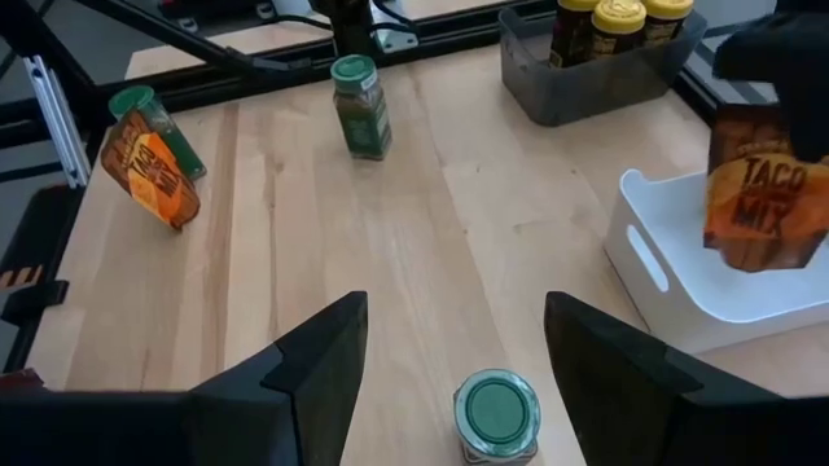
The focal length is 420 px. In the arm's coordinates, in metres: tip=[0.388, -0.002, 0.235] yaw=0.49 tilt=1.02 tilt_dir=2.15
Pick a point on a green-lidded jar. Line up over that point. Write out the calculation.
Green-lidded jar: at (496, 414)
Where the gripper would land: (476, 427)
Error right in the image ≈ 0.011 m
Error up in the image ≈ 0.006 m
Image right, in the arm's axes = (cos(yaw), sin(yaw)) = (cos(0.49), sin(0.49)) = (0.882, 0.471)
Image up, in the arm's axes = (-sin(yaw), cos(yaw)) = (-0.471, 0.882)
Move = error right * image right + error up * image up = 0.011 * (0.882, 0.471) + 0.006 * (-0.471, 0.882) = (0.007, 0.010) m
Goal = tip + move = (0.388, -0.002) + (0.007, 0.010) = (0.395, 0.008) m
Length of the move = sqrt(0.007^2 + 0.010^2) = 0.012 m
Lined up before the move (within 0.02 m)? 0.012 < 0.02, so yes
